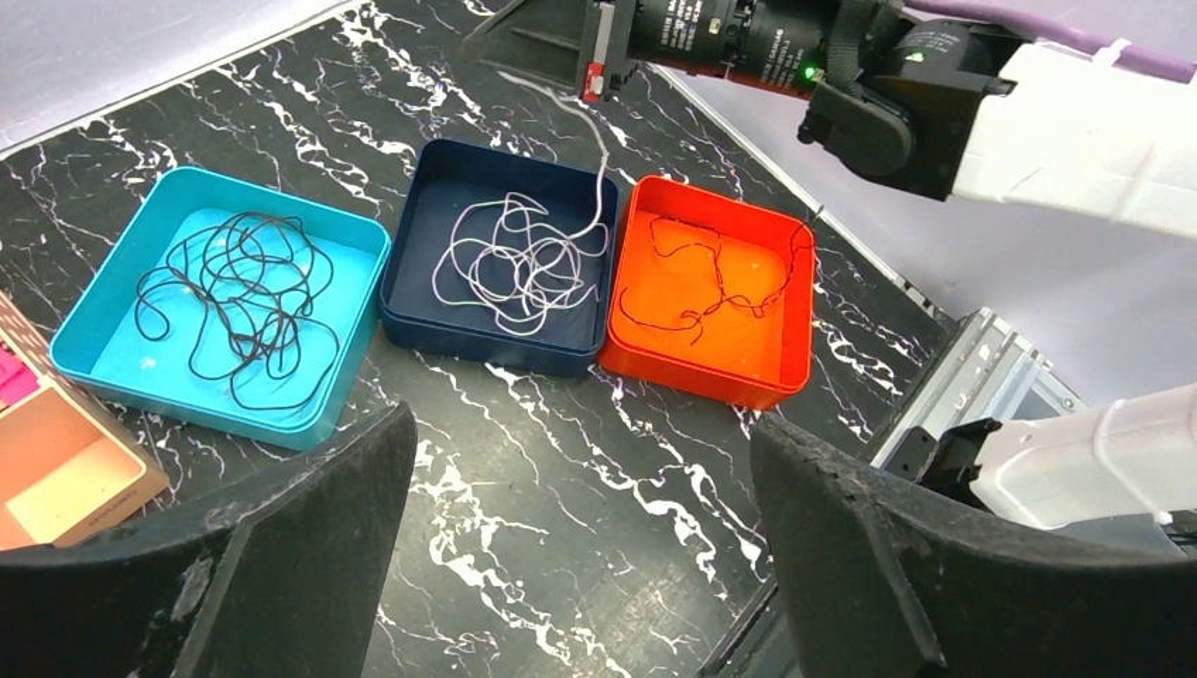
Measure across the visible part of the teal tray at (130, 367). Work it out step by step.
Real span: about 19.3 cm
Opposite edges: (187, 420), (257, 186)
Apparent span = sqrt((257 - 187)^2 + (420 - 186)^2) = 244 px
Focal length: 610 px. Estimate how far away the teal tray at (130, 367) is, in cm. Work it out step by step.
Distance from the camera = focal length * real span / apparent span = 610 * 19.3 / 244 = 48.2 cm
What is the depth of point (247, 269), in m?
0.513
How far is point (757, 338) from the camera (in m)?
0.599
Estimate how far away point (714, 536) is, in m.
0.516
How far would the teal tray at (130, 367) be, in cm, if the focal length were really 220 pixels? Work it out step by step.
Distance from the camera = focal length * real span / apparent span = 220 * 19.3 / 244 = 17.4 cm
